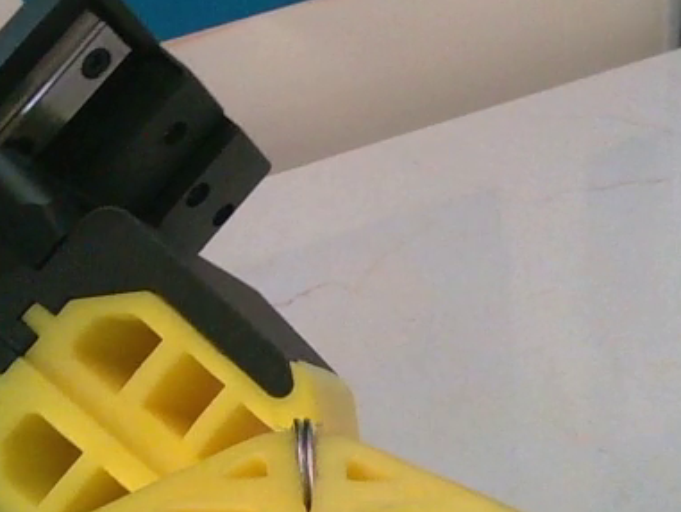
Q: Work out how far point (483, 278) is from the camera's viewpoint. Measure in m. Answer in JSON.
A: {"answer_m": 0.444}
Q: Tell me how far it is between point (72, 419) and point (680, 301). Measure in m. Answer in JSON.
A: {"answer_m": 0.365}
Q: Identify the one closer to the camera: point (127, 328) or point (680, 301). Answer in JSON.
A: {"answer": "point (127, 328)"}
Q: So how far away from us is point (295, 244) in this picture? Measure in m. Answer in JSON.
A: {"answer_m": 0.524}
Q: Which is farther out, point (590, 160) or point (72, 419)? Answer in JSON.
A: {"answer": "point (590, 160)"}
Q: Camera-to-point (472, 421) range? Measure in m. Answer in JSON.
A: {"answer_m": 0.347}
